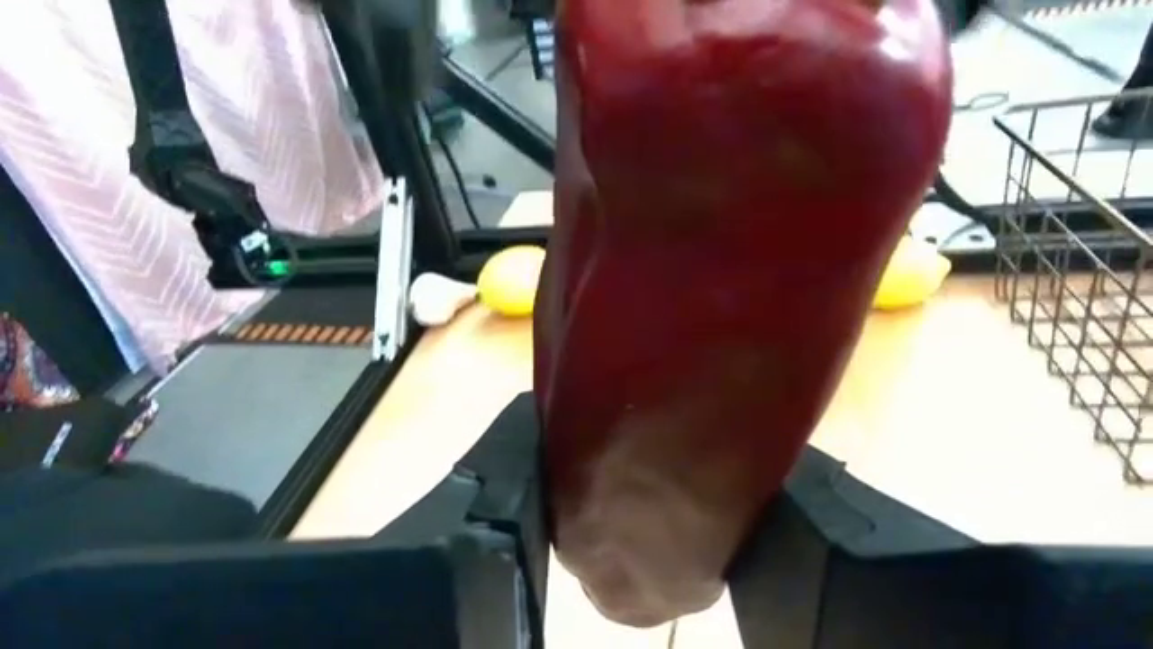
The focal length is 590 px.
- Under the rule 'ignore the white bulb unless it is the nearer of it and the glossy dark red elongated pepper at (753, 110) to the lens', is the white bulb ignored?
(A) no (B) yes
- B
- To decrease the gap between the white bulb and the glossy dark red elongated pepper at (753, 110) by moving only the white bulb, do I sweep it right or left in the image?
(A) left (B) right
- B
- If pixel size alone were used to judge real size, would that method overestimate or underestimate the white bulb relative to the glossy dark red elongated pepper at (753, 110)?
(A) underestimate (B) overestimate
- A
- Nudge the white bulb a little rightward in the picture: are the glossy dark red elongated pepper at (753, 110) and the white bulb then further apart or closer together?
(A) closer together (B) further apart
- A
